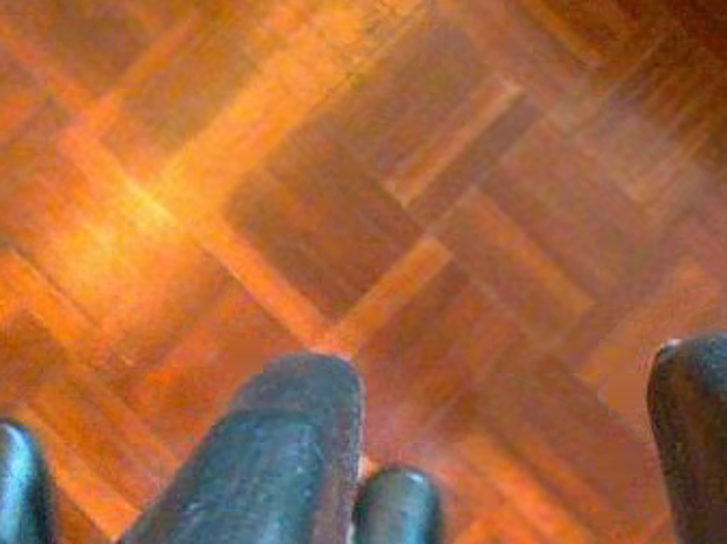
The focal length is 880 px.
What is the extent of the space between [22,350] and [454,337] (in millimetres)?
328

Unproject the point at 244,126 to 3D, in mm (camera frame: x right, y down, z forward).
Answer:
(-90, -110, 680)

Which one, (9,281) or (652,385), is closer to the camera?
(652,385)

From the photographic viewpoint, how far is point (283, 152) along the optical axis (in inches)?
26.70

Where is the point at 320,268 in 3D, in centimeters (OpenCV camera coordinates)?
(-3.3, -0.1, 67.0)

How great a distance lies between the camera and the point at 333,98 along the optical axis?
2.221 ft

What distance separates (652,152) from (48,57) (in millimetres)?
471

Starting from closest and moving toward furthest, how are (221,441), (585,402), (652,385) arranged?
1. (221,441)
2. (652,385)
3. (585,402)

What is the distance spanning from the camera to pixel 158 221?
681 millimetres

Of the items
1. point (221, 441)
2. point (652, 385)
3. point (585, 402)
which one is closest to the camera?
point (221, 441)

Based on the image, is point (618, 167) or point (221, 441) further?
point (618, 167)

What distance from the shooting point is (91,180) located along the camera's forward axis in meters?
0.69

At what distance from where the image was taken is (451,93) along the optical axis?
0.67m

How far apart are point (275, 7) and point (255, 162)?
121 mm

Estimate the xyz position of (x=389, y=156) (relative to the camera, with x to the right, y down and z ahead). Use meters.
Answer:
(0.020, -0.087, 0.668)

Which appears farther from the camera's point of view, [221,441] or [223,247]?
[223,247]

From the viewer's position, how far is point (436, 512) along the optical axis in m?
0.63

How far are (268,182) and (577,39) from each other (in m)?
0.26

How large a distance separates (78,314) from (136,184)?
0.355ft

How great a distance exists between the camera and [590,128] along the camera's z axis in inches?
25.82

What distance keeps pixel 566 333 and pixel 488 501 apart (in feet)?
0.47

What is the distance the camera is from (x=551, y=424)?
644mm

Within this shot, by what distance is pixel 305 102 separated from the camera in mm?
678
